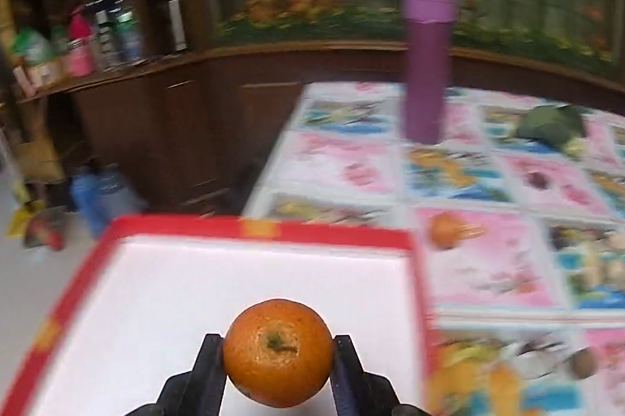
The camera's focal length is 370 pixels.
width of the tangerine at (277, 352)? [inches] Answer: about 1.3 in
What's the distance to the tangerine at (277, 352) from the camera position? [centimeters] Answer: about 10.5 cm
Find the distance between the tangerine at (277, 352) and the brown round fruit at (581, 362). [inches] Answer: about 9.8 in
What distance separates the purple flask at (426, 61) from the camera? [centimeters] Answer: about 38.5 cm
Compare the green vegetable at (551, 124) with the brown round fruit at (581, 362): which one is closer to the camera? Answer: the brown round fruit
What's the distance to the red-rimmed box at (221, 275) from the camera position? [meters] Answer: about 0.287 m
